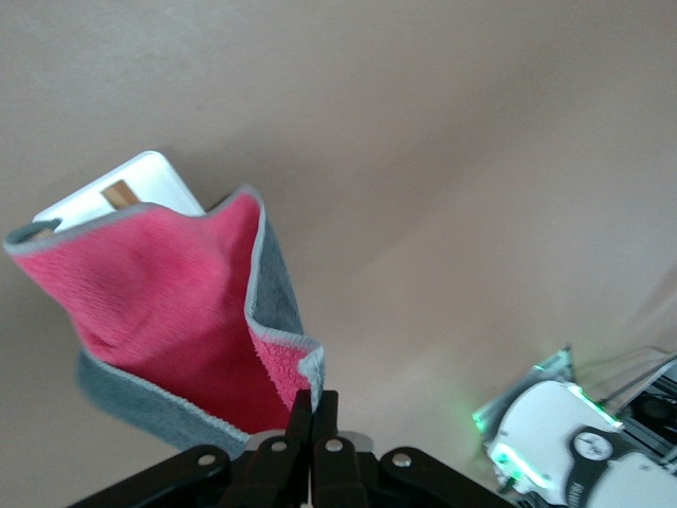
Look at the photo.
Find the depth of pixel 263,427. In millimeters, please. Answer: roughly 220 millimetres
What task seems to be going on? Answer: The gripper seems to be handling a cloth, perhaps to wipe or move it.
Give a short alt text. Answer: Robot gripper at a pink and grey cloth
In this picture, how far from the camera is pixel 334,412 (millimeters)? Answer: roughly 145 millimetres
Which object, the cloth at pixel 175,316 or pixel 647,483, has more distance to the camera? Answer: pixel 647,483
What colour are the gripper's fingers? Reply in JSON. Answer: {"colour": "black"}
